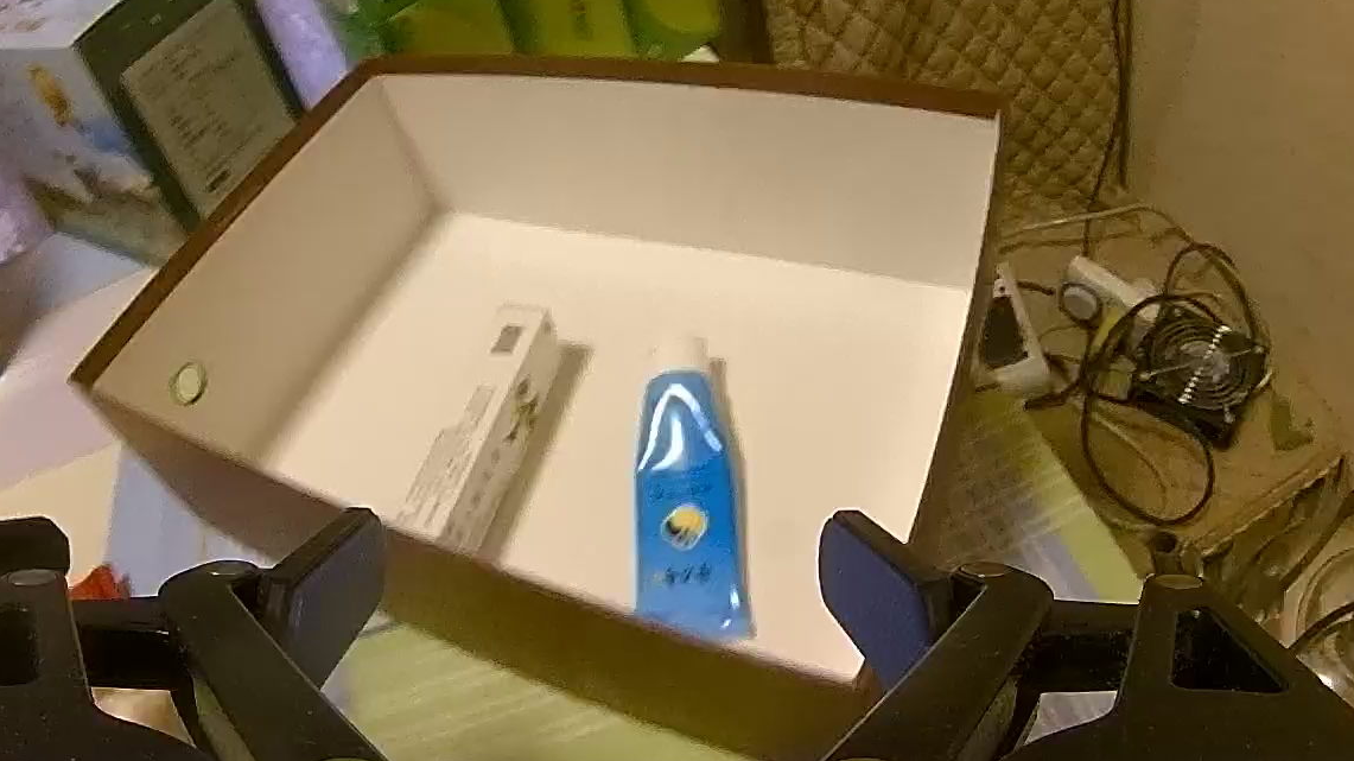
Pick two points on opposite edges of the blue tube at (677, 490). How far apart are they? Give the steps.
Physical size: about 4.1 cm
Edges: (636, 496), (735, 484)
Size in pixels = sqrt((735 - 636)^2 + (496 - 484)^2) = 100 px
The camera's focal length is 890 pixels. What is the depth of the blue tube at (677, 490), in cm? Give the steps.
Distance from the camera = focal length * physical size / size in pixels = 890 * 4.1 / 100 = 36.5 cm
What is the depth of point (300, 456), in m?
0.432
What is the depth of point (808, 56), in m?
0.674
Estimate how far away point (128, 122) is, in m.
0.448
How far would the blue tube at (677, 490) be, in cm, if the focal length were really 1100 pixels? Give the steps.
Distance from the camera = focal length * physical size / size in pixels = 1100 * 4.1 / 100 = 45.1 cm
